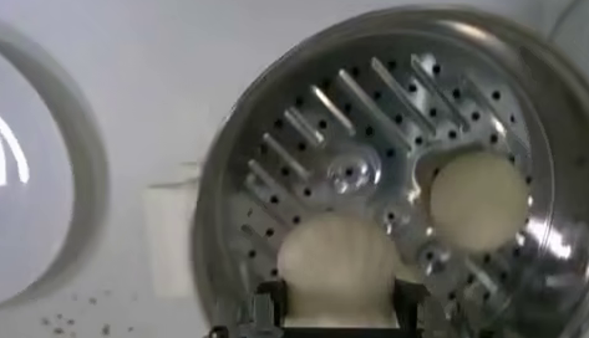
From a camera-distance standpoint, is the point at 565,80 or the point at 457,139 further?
the point at 457,139

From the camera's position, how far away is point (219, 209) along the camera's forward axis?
0.32m

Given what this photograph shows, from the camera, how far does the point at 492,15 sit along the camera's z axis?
0.772ft

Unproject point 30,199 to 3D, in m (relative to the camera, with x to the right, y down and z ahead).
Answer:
(-0.286, 0.034, 0.459)

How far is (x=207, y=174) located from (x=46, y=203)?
0.926 ft

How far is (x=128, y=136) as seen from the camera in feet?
1.49

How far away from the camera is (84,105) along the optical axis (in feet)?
1.46

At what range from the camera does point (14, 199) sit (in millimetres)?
460

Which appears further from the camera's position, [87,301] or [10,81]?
[87,301]

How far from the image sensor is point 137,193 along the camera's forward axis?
1.527 ft

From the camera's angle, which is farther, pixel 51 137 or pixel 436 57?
pixel 51 137

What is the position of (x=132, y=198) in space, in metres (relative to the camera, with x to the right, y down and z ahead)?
(-0.180, 0.033, 0.466)

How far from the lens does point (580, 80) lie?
243mm

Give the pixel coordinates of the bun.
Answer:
(338, 267)

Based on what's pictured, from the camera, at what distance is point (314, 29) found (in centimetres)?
43.9

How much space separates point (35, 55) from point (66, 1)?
0.207 ft

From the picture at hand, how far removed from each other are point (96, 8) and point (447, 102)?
35.3 centimetres

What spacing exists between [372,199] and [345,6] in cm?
21.9
